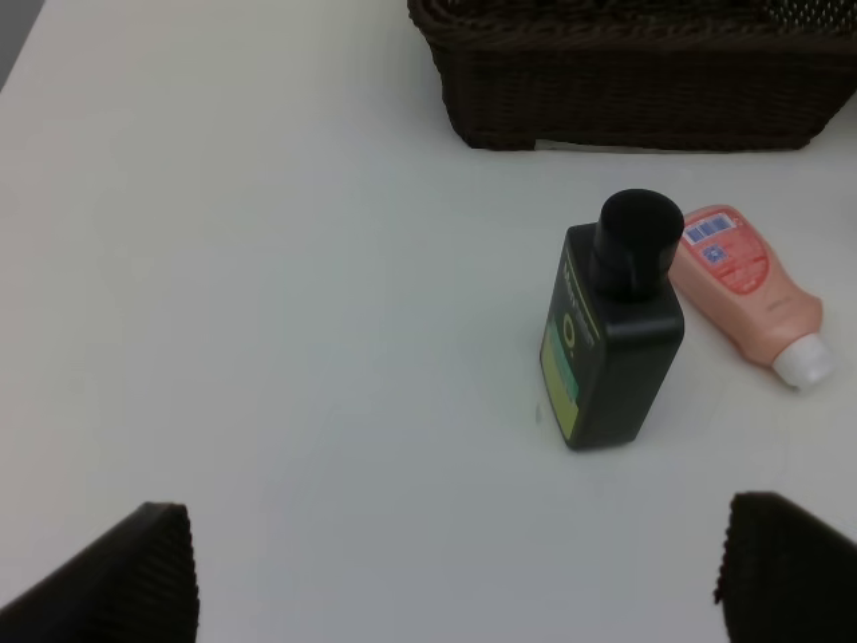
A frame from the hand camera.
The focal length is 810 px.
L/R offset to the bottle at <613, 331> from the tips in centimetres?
right 7.0 centimeters
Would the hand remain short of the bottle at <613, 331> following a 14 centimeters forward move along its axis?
yes
